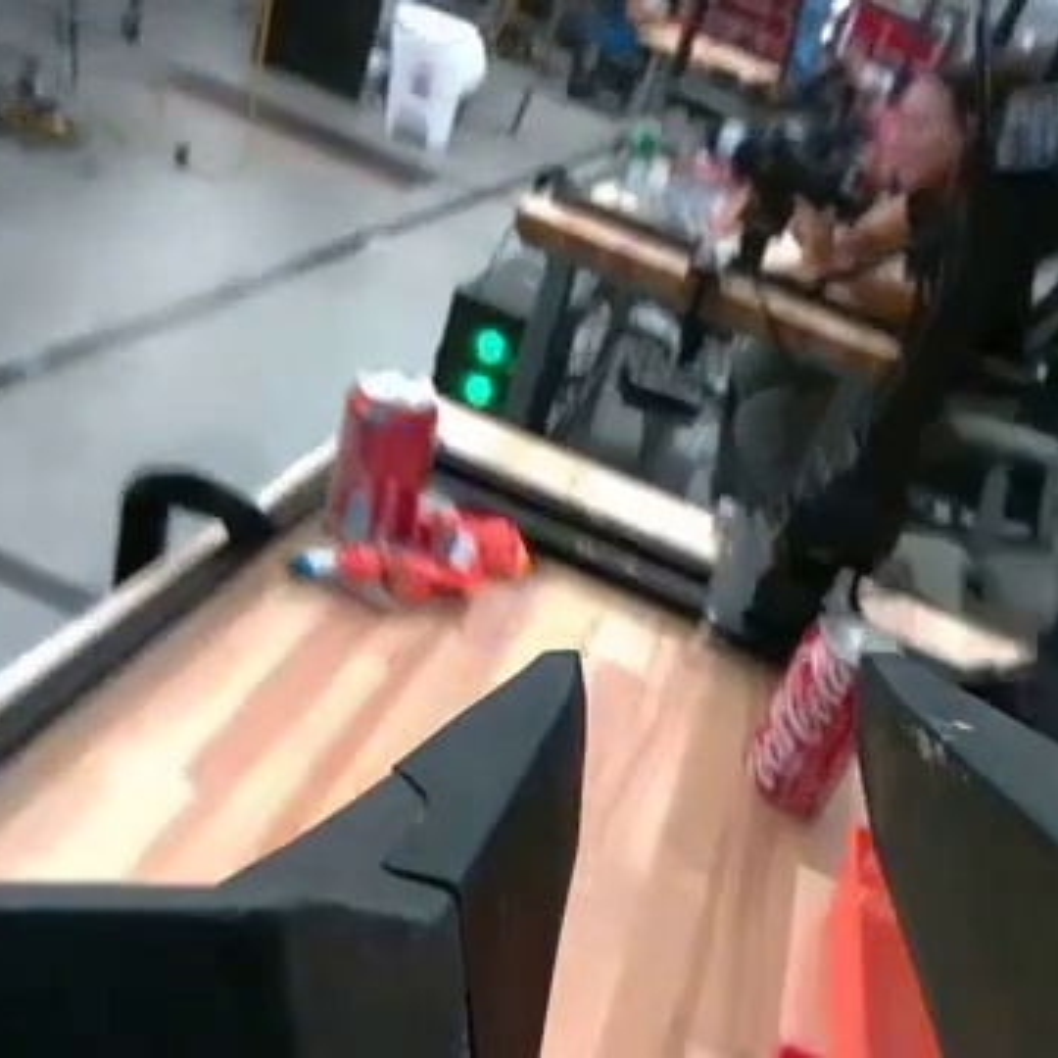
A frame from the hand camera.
Question: The red can near (386, 436), length end to end?
Answer: Roughly 4.8 in

Question: To grasp the red can near (386, 436), what opening width is needed?
Answer: Roughly 2.5 in

Question: The orange basket or the red can near (386, 436), farther from camera?
Answer: The red can

